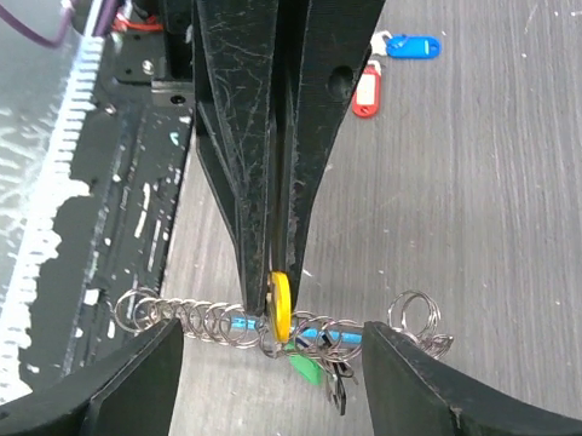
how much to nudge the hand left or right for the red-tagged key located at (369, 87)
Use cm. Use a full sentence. I need to move sideways to line up with the red-tagged key located at (369, 87), and the move is 8.3cm to the right.
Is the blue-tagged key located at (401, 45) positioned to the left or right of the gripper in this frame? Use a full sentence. To reach the blue-tagged key located at (401, 45), the hand has to go right.
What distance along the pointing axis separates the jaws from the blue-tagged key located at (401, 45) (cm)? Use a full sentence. Measured along the approach axis, the fingertips are short of the blue-tagged key located at (401, 45) by 35.2cm.
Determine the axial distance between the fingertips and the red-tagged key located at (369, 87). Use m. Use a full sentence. The axial distance from the jaws to the red-tagged key located at (369, 87) is 0.310m.
